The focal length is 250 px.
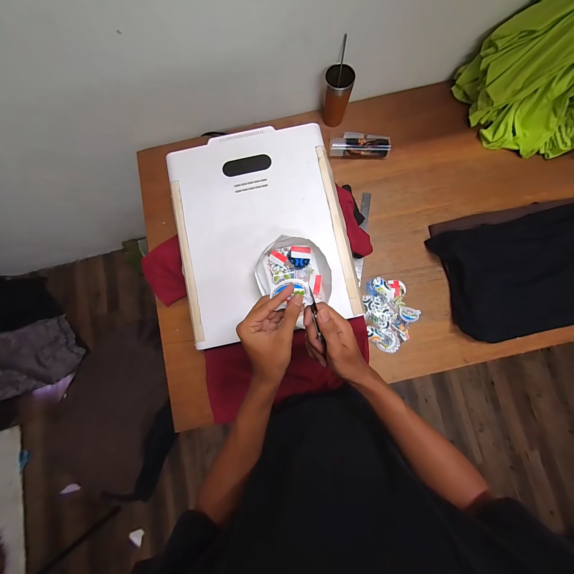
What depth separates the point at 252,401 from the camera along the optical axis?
0.352m

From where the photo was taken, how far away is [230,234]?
608 millimetres

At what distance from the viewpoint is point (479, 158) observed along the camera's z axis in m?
0.791

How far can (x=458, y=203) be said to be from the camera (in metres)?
0.783

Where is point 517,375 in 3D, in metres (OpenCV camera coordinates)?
(1.350, 0.519, 1.475)

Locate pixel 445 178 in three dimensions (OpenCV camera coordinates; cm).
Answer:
(50.0, -34.3, 79.2)

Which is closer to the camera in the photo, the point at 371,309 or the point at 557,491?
the point at 371,309

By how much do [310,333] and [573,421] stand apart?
6.849 ft

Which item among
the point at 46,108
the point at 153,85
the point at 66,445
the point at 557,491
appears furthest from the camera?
the point at 557,491

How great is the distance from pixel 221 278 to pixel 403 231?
1.861ft

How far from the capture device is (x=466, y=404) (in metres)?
1.469

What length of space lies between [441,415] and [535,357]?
2.192 feet

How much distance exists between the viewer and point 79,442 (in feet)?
2.966

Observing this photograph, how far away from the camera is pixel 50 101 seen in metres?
1.178

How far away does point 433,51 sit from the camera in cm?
77.5

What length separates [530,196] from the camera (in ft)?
2.558

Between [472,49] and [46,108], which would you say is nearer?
[472,49]

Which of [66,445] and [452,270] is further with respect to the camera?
[66,445]

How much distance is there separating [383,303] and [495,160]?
0.582 meters

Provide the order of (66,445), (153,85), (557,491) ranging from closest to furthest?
(153,85)
(66,445)
(557,491)

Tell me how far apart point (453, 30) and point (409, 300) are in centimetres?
79.7

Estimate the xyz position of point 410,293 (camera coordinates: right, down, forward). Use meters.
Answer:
(0.370, 0.019, 0.753)

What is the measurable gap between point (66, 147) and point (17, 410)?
5.147ft
